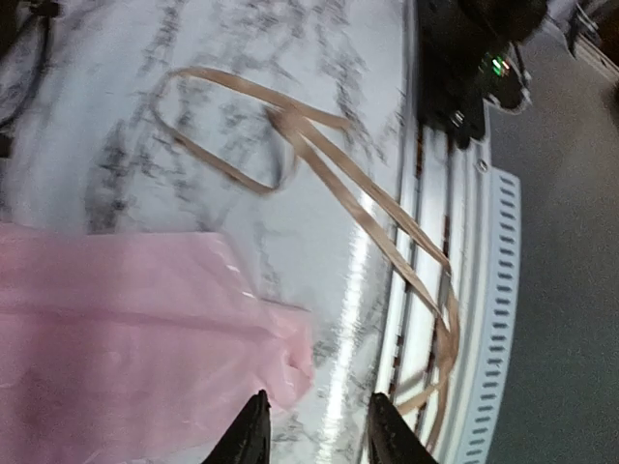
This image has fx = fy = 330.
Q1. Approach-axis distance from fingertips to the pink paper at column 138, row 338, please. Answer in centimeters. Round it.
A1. For the fingertips to be even with the pink paper at column 138, row 338, the arm must advance 8 cm.

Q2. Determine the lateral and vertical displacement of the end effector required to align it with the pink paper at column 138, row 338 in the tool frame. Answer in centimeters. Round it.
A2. To line the gripper up with the pink paper at column 138, row 338 in its own frame, it should move 12 cm left and 5 cm down.

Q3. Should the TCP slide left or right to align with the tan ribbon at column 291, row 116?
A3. With the gripper as reference, the tan ribbon at column 291, row 116 sits to the left.

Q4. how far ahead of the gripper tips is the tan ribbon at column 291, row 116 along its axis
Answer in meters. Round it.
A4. Only counting the approach direction, the tan ribbon at column 291, row 116 is forward of the fingertip plane by 0.19 m.

